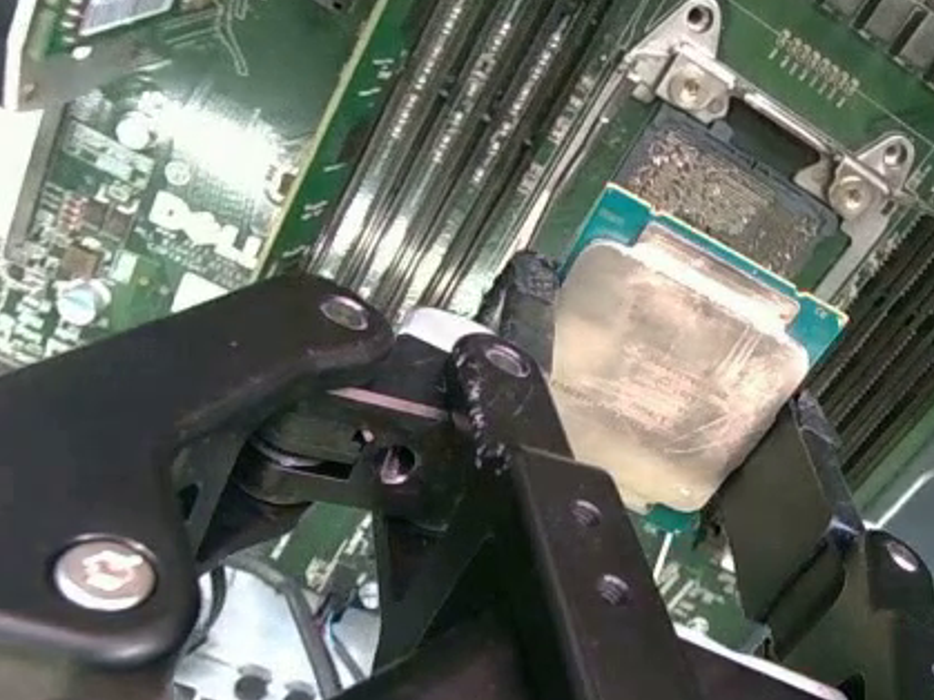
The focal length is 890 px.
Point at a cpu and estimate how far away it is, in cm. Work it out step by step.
Position in the image: (669, 368)
Opposite edges: (555, 303), (769, 427)
Size in pixels = sqrt((769 - 555)^2 + (427 - 303)^2) = 247 px
Physical size ≈ 4.2 cm
Depth = focal length * physical size / size in pixels = 890 * 4.2 / 247 = 15.1 cm
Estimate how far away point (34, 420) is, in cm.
6.9
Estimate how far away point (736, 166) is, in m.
0.201
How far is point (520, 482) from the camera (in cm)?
8.7
